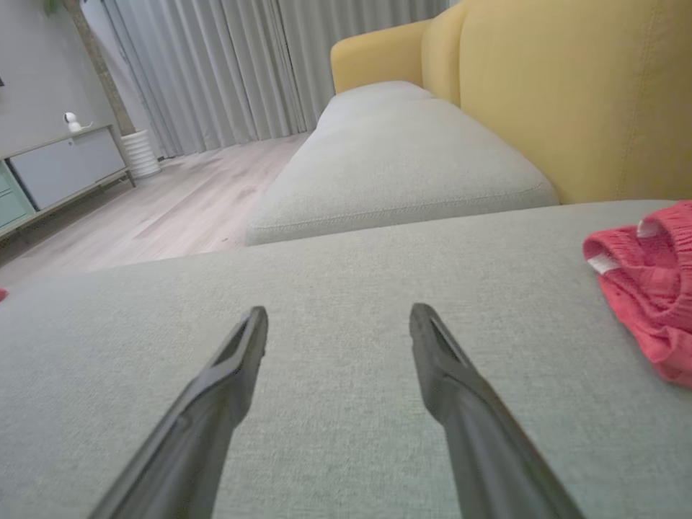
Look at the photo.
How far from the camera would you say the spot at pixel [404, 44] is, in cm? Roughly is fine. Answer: 246 centimetres.
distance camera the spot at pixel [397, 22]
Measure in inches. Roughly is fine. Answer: 125 inches.
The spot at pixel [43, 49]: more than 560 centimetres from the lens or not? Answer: No.
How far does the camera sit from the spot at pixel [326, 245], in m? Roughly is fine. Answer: 0.41 metres.
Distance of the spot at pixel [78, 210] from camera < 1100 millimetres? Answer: No.
